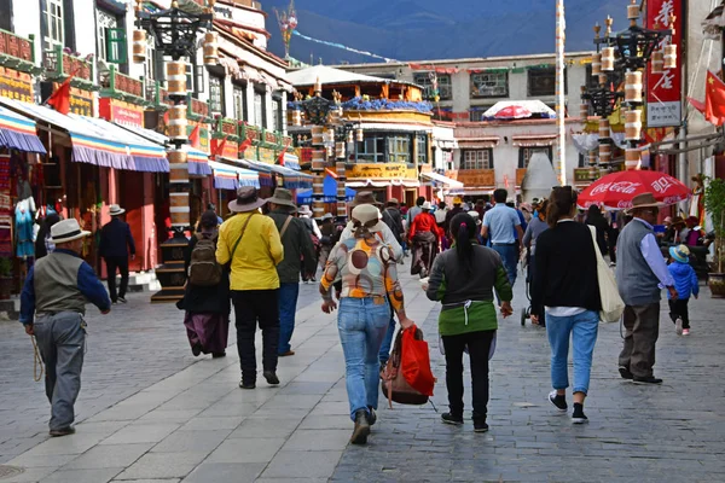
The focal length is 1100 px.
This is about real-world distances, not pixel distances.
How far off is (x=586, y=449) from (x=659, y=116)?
24686 mm

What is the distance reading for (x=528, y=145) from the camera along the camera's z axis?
2781 inches

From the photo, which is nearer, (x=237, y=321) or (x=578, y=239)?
(x=578, y=239)

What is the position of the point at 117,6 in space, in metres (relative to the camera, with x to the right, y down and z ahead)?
(-5.69, -5.47, 25.67)

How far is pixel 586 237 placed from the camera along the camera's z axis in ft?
27.0

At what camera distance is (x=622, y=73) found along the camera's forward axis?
4544 cm

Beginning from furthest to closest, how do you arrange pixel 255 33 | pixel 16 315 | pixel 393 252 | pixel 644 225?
pixel 255 33 > pixel 16 315 > pixel 644 225 > pixel 393 252

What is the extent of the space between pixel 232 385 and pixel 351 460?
3245 mm

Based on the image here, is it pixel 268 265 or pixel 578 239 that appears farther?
pixel 268 265

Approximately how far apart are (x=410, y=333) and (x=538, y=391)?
2178 mm

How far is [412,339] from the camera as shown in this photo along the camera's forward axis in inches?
294

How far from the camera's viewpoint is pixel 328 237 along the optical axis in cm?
2530

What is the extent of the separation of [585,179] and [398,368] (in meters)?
63.1

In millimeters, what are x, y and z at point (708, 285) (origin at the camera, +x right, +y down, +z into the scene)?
(6326, 806, 20172)

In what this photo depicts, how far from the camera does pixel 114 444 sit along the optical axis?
7.33 m

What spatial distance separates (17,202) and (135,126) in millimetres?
7175

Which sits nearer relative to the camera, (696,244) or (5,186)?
(5,186)

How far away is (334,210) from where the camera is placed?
52.3 meters

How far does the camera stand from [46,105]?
2039 cm

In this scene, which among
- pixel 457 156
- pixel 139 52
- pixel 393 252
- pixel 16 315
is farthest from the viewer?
pixel 457 156

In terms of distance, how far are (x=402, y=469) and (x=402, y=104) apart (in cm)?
5457

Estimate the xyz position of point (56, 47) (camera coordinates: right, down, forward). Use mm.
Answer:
(-5892, -3730, 21234)

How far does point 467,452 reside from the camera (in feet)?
22.8
